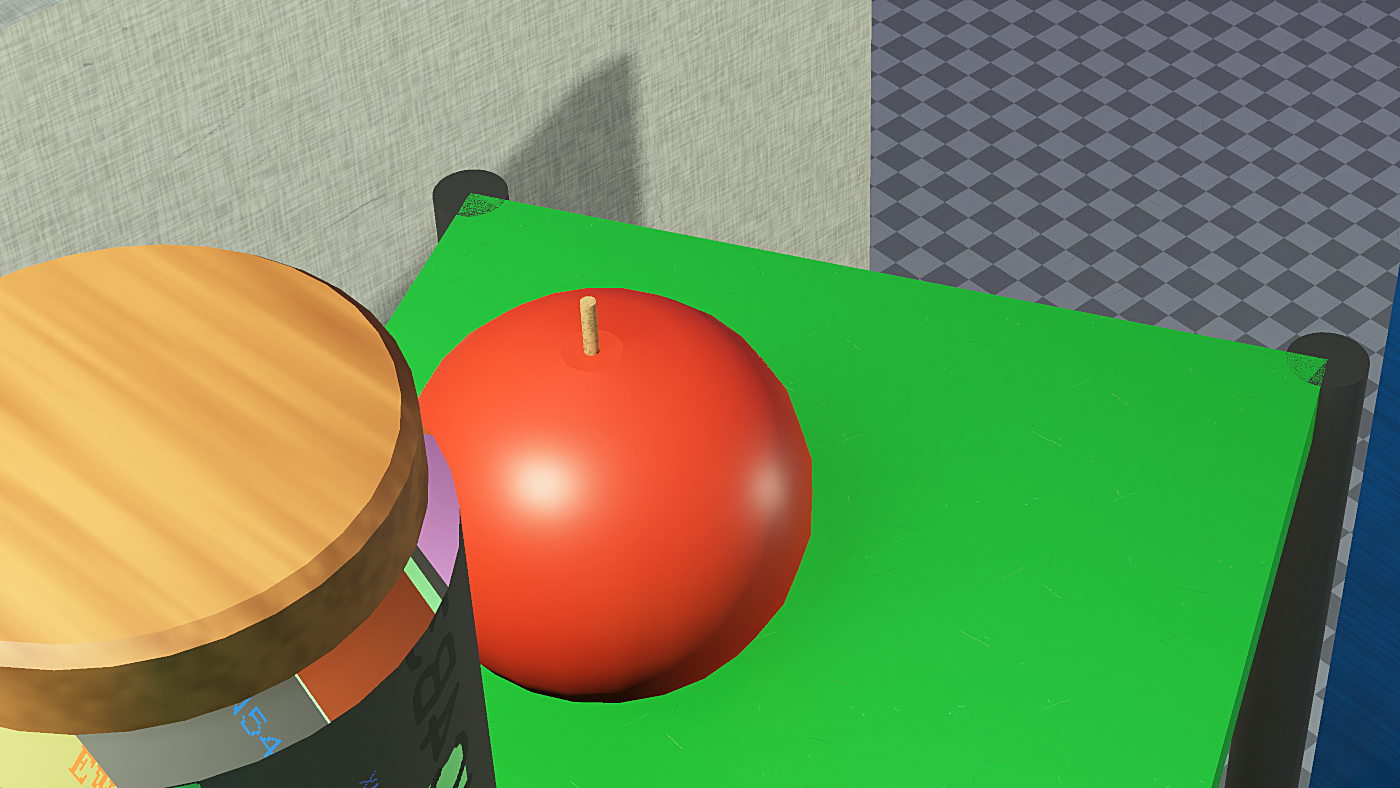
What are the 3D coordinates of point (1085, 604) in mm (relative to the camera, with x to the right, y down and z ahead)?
(66, 36, 486)

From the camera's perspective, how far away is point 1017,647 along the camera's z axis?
0.48 meters

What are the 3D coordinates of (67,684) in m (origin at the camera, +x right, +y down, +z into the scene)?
(-0.070, 0.032, 0.313)

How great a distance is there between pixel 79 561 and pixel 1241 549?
9.44 inches

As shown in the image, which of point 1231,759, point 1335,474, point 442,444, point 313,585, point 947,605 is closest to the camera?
point 313,585

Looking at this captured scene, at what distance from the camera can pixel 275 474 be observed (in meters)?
0.33

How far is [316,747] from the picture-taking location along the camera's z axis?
1.078 ft

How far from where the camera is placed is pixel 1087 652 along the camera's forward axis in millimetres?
478

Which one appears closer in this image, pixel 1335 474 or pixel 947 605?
pixel 947 605

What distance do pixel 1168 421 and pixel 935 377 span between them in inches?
1.74

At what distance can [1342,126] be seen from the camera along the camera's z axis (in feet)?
9.77

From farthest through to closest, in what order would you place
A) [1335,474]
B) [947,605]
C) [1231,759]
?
[1231,759] > [1335,474] > [947,605]

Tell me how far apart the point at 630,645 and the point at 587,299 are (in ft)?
0.18

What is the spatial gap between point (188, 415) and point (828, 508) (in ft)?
0.62

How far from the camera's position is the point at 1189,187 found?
291.2 cm

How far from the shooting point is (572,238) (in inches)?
22.18

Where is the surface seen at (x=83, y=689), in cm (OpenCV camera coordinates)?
(-6.9, 3.3, 31.4)

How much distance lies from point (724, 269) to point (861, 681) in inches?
4.35

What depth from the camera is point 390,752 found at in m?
0.34

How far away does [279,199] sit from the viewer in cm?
107.7

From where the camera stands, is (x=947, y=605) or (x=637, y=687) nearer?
(x=637, y=687)

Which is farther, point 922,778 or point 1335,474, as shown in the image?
point 1335,474

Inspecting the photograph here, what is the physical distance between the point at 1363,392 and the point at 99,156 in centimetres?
59.1
